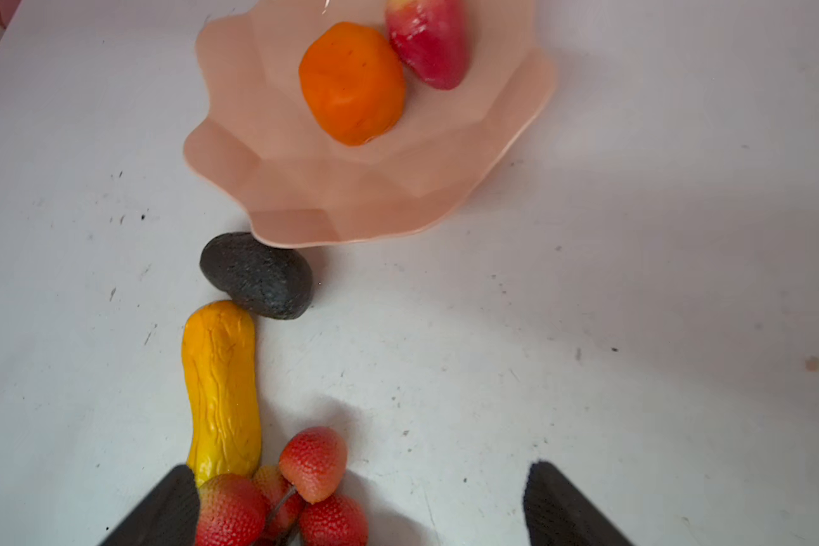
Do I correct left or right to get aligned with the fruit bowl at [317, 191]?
left
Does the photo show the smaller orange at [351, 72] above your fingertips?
yes
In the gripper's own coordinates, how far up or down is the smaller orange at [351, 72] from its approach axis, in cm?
up by 5.4 cm
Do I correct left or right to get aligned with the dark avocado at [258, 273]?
left
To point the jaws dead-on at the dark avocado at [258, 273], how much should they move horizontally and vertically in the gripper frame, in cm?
left by 6.2 cm, down by 5.5 cm
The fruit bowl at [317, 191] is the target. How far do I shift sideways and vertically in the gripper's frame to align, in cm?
left by 2.6 cm, down by 2.3 cm
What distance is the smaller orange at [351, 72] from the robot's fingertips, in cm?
24.6 cm
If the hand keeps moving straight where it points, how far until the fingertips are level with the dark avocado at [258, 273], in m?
0.181 m
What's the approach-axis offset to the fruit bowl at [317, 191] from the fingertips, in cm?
23.7 cm
